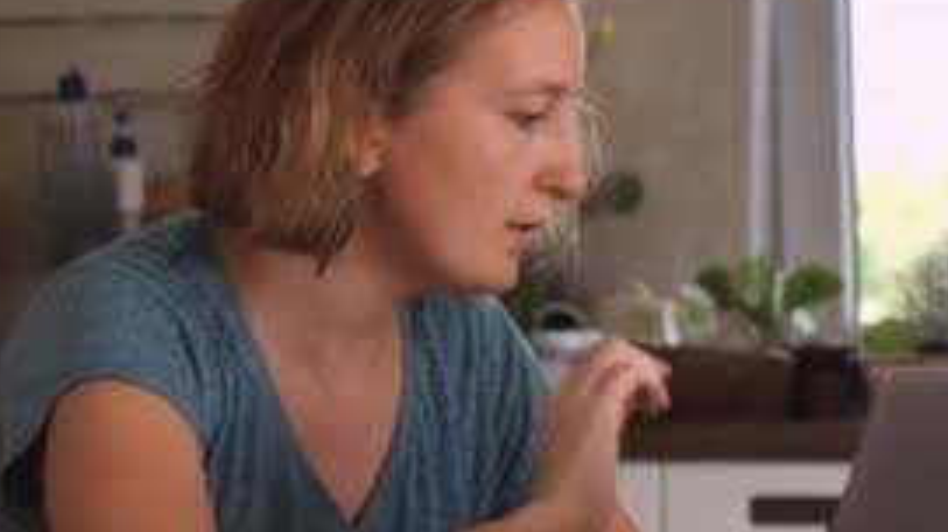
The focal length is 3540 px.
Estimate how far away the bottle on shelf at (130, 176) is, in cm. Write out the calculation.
Endpoints: (121, 109), (134, 227)
Real span ≈ 15.8 cm
Span in pixels = √((134 − 121)² + (227 − 109)²) = 119 px
Depth = focal length × real span ÷ span in pixels = 3540 × 15.8 ÷ 119 = 470.0 cm
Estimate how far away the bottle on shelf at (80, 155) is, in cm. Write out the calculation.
Endpoints: (68, 68), (81, 254)
Real span ≈ 24.8 cm
Span in pixels = √((81 − 68)² + (254 − 68)²) = 186 px
Depth = focal length × real span ÷ span in pixels = 3540 × 24.8 ÷ 186 = 472.0 cm
